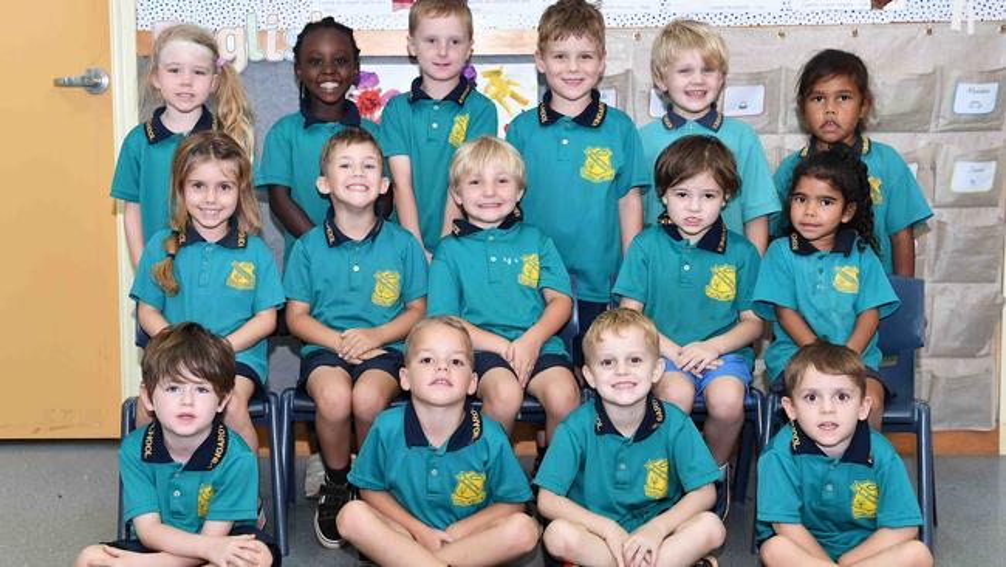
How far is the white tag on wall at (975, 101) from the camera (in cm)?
383.2
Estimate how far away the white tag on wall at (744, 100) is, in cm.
386.1
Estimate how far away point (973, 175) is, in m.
3.877
